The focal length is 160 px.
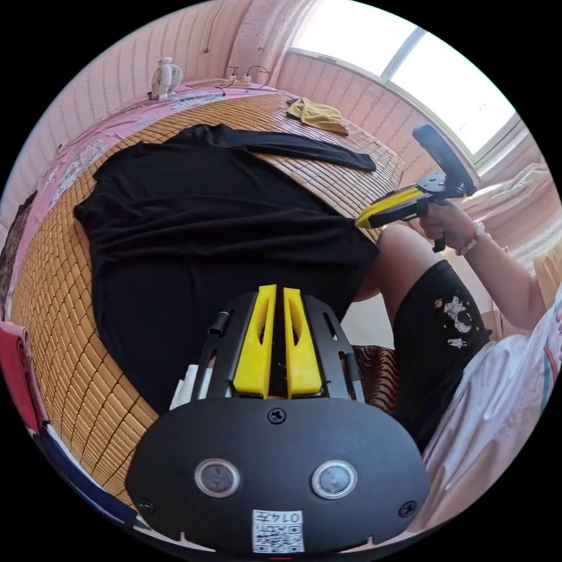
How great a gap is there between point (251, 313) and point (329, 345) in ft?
0.155

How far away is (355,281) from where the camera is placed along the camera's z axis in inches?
9.77

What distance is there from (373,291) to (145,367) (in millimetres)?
486

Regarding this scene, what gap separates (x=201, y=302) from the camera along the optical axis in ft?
0.607

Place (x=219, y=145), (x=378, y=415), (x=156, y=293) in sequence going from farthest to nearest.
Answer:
1. (x=219, y=145)
2. (x=156, y=293)
3. (x=378, y=415)

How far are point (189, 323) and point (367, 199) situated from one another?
43.5cm

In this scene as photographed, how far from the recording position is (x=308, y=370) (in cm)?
6.7

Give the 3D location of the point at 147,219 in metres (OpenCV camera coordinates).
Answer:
(-0.215, -0.105, 0.193)

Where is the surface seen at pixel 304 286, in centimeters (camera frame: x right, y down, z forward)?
(2.7, 0.0, 22.3)

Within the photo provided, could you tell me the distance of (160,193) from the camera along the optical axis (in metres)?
0.211

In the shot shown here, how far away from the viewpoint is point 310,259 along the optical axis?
0.234 metres

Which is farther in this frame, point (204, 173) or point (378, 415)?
point (204, 173)

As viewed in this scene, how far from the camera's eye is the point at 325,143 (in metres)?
0.371

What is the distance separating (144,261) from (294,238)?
8.63 inches

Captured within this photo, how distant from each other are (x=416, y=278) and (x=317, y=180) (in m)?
0.286

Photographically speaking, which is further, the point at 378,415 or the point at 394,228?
the point at 394,228

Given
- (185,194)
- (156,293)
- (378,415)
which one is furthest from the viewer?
(185,194)

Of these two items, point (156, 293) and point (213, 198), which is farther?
point (213, 198)

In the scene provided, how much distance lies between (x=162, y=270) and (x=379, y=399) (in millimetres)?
396

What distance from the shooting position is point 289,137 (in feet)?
1.110

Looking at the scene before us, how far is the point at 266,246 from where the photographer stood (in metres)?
0.223

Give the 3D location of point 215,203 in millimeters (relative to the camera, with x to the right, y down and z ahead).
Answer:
(-106, -128, 225)

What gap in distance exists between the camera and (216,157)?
0.256 meters
